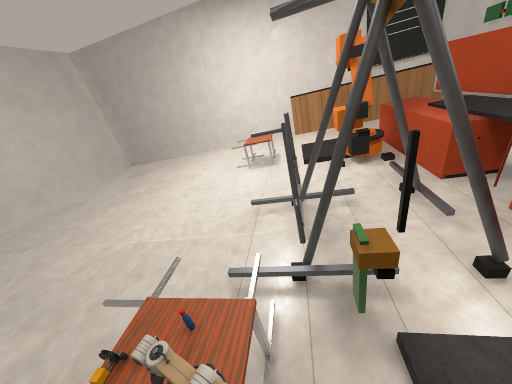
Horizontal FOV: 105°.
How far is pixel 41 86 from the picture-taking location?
242.00 inches

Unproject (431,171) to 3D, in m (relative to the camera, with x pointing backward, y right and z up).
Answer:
(-3.137, 2.806, 0.328)

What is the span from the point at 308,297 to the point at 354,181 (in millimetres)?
2349

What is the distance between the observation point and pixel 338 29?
5.598 m

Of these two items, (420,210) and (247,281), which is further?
(420,210)

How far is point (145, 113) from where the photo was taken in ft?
25.241

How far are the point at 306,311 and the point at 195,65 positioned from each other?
300.07 inches

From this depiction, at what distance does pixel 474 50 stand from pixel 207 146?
731.9 centimetres

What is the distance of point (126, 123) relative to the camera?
315.96 inches

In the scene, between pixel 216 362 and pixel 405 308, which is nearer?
pixel 216 362

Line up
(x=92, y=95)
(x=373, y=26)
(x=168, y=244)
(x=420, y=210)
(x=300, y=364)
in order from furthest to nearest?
(x=92, y=95)
(x=168, y=244)
(x=420, y=210)
(x=300, y=364)
(x=373, y=26)

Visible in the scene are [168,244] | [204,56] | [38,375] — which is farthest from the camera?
[204,56]

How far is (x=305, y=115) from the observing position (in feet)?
22.305

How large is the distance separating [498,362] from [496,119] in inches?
112.07

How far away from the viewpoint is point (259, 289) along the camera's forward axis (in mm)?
2037

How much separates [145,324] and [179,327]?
0.240 metres

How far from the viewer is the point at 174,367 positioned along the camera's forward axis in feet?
1.834

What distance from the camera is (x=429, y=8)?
3.717 ft

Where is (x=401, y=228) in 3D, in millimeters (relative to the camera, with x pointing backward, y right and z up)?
(-1056, 783, -196)

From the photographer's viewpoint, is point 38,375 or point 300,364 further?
point 38,375

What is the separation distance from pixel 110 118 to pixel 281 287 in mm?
9525

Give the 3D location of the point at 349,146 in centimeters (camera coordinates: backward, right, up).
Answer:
(-400.7, 191.0, 92.9)

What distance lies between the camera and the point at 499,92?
2.860m
